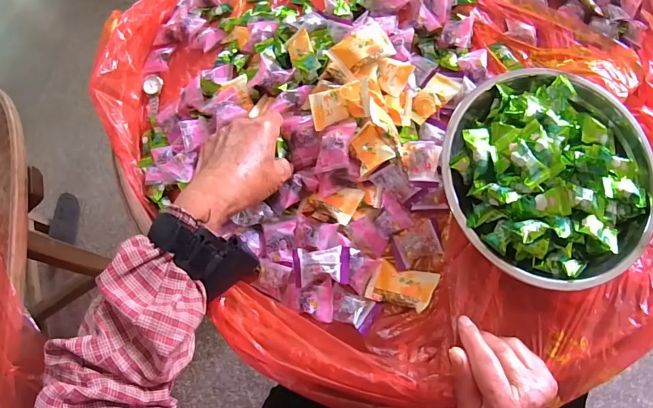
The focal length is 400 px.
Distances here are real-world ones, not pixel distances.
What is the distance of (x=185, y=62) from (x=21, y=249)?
0.381 m

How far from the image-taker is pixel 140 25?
0.489m

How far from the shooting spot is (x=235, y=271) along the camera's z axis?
1.136ft

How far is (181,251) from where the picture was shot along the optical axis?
0.913ft

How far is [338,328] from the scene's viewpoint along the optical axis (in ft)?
1.158

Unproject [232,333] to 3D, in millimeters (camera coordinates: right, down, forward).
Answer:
(-84, 114, 339)

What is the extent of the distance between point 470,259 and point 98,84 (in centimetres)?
47.8

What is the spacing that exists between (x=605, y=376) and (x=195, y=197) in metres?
0.395

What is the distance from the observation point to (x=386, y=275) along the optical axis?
37.1 centimetres

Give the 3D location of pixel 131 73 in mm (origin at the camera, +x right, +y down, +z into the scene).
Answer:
(-263, -179, 480)

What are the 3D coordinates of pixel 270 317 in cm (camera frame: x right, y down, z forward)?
(-5.0, 9.9, 34.3)

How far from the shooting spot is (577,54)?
0.405 metres

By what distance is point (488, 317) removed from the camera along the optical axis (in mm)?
338

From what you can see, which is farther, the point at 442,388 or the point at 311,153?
the point at 311,153

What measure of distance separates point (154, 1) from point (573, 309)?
655 mm

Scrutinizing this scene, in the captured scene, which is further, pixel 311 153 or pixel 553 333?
pixel 311 153

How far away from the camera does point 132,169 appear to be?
44.1cm

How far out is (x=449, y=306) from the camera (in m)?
0.349

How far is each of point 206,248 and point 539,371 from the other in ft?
0.892

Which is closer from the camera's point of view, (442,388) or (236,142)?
(442,388)

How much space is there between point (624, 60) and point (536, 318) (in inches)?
13.66
